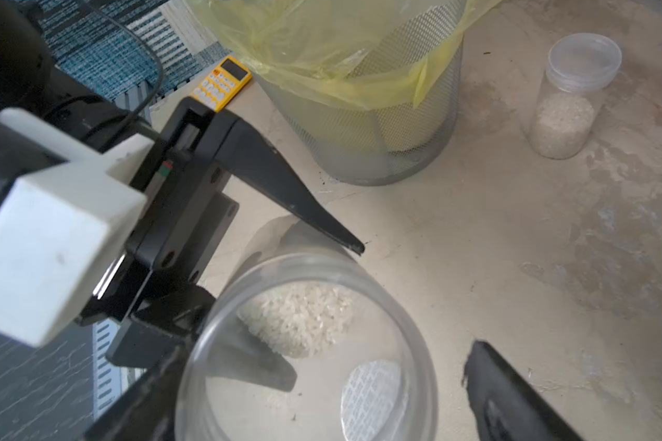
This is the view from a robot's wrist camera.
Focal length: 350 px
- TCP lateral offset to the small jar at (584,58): right by 9 inches
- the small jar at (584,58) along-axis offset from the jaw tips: 10 inches
